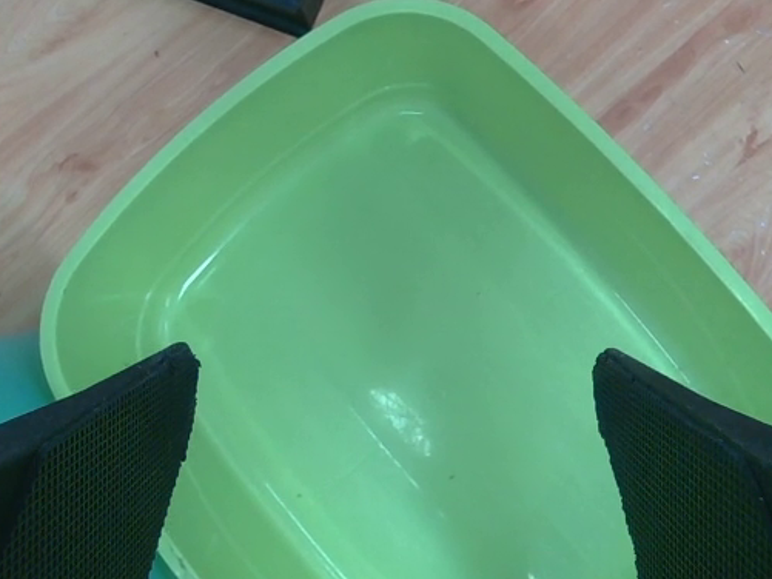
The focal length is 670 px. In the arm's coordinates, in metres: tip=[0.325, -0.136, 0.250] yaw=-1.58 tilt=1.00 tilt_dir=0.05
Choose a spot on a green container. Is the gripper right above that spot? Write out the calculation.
Green container: pixel (395, 236)
Spot straight below the gripper: (432, 356)
Gap right in the image ≈ -0.023 m
Gap up in the image ≈ 0.070 m
Image right, in the arm's axes = (cos(yaw), sin(yaw)) = (cos(-1.58), sin(-1.58)) = (-0.009, -1.000)
Image up, in the arm's axes = (-sin(yaw), cos(yaw)) = (1.000, -0.009)
Move = gap right × image right + gap up × image up = -0.023 × (-0.009, -1.000) + 0.070 × (1.000, -0.009) = (0.070, 0.022) m
Target = tip + move = (0.325, -0.136) + (0.070, 0.022) = (0.395, -0.114) m
Length of the move = √(0.070² + 0.022²) = 0.073 m
Lined up (within 0.02 m)? 0.073 ≥ 0.02, so no
